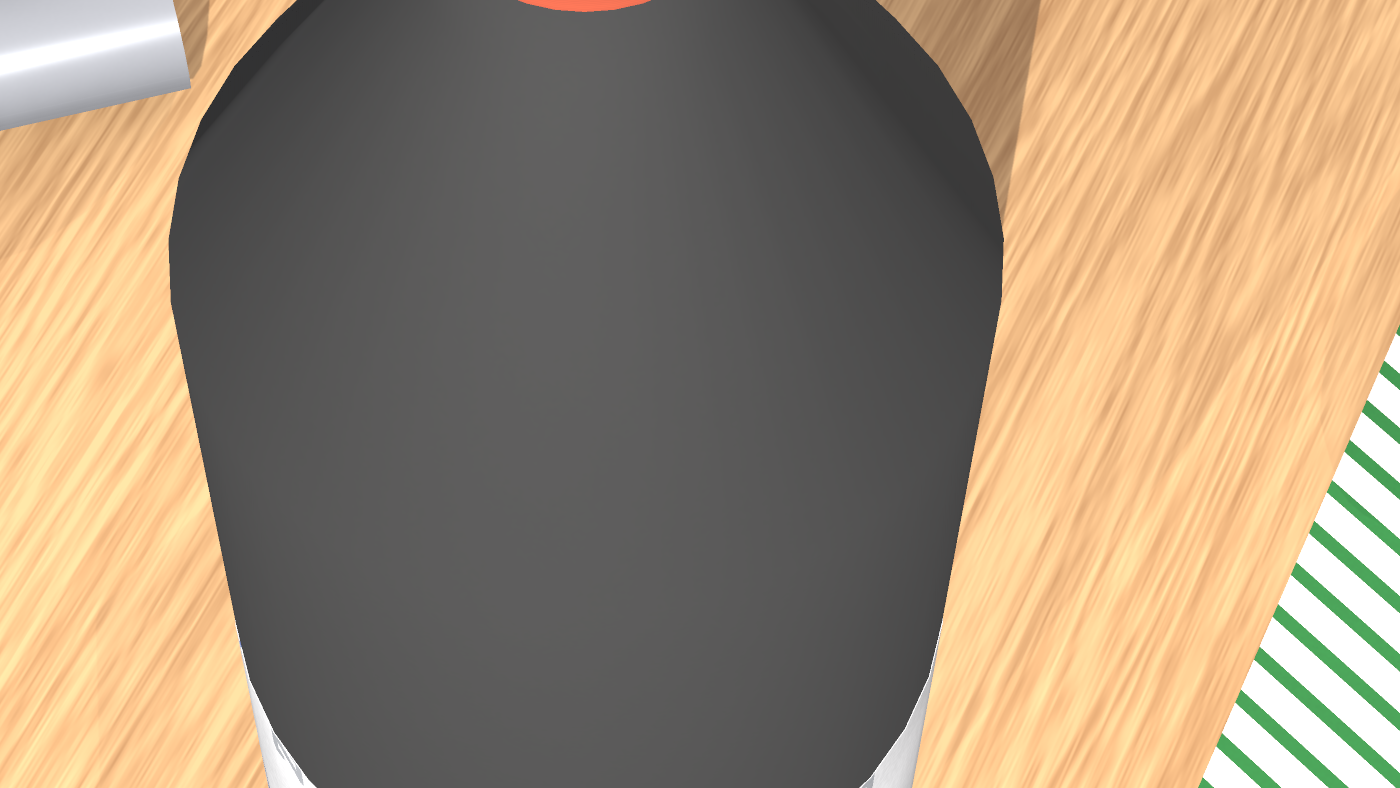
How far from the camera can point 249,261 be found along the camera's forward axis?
14.39 inches

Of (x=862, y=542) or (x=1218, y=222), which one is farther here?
(x=1218, y=222)

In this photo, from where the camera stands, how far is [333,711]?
40.9 centimetres

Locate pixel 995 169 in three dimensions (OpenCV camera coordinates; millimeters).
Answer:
(54, -41, 668)

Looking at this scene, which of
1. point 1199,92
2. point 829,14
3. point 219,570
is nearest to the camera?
point 829,14

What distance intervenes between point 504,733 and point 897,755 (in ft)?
0.239

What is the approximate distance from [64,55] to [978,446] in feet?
0.576

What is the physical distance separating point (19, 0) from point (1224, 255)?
220 mm

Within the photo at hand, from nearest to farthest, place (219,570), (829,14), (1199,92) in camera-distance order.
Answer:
(829,14)
(219,570)
(1199,92)

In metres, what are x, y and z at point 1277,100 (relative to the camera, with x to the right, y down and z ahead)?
(0.107, -0.054, 0.677)

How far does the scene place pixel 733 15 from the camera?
0.336 m

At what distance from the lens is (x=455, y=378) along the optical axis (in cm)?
35.2

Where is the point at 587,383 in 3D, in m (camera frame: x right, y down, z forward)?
(-0.011, -0.001, 0.349)

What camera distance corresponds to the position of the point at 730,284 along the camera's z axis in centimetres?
34.8

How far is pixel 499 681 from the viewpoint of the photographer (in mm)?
380

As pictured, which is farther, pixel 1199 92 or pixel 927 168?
pixel 1199 92

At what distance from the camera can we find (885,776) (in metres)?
0.449

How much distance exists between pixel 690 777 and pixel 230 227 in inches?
3.26

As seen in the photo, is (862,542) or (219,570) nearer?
(862,542)

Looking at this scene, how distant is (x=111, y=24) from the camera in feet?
2.130

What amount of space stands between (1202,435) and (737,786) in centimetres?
24.8

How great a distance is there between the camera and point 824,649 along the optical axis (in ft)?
1.283
